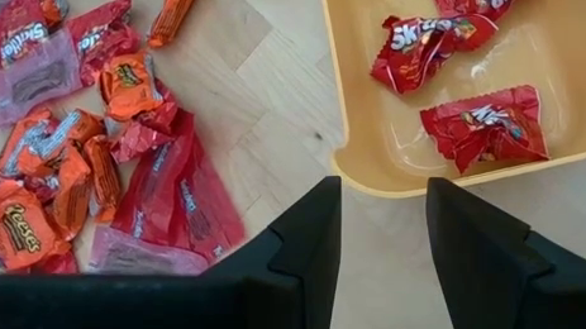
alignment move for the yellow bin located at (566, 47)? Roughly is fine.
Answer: 116 millimetres to the right / 12 millimetres up.
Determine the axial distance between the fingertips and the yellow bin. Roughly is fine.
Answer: 139 millimetres.
